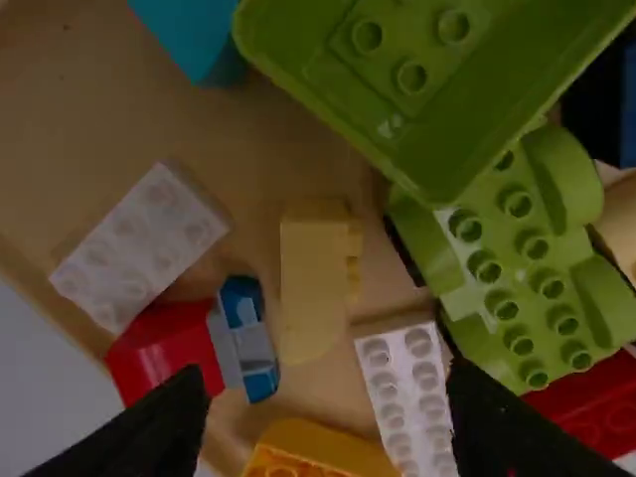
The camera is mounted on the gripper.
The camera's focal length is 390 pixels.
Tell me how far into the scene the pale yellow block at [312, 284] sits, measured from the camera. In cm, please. Approximately 11.8 cm.
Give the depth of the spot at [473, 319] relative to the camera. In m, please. Somewhere near 0.132 m.
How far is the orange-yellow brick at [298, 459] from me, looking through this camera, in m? The camera is 0.154 m from the orange-yellow brick at [298, 459].
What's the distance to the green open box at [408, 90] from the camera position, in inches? Looks like 4.3 in.
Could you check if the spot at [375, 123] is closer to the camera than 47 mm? No
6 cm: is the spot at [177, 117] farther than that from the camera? Yes
